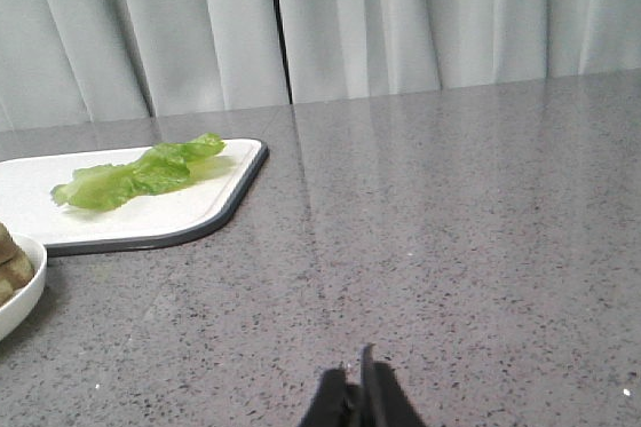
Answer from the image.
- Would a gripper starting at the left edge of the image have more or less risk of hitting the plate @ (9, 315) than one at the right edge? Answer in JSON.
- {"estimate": "more"}
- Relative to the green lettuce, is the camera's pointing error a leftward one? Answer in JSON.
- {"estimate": "no"}
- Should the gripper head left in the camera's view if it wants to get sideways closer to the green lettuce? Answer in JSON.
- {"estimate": "yes"}
